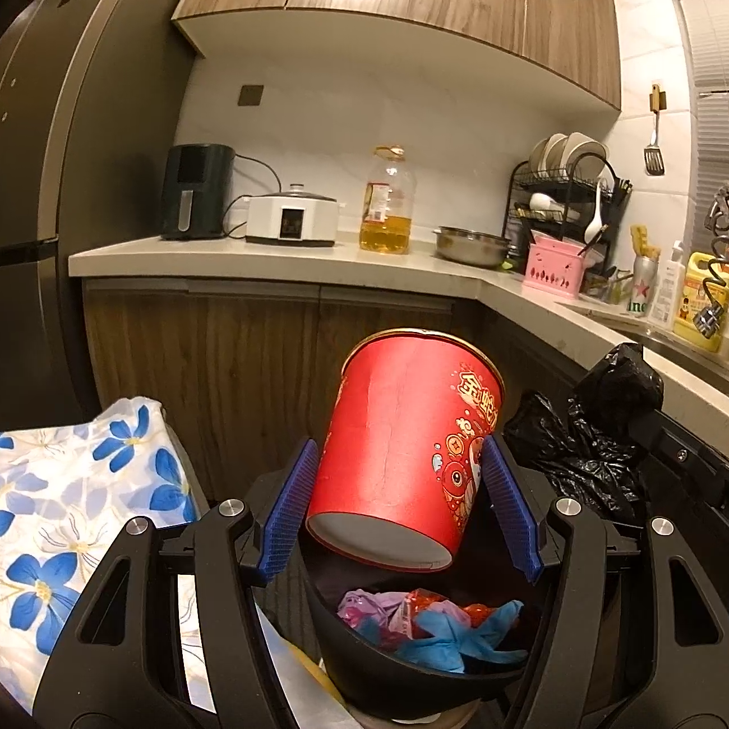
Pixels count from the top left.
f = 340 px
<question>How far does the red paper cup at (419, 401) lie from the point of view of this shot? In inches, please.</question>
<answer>4.6 in</answer>
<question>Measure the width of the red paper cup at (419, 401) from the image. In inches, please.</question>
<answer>2.1 in</answer>
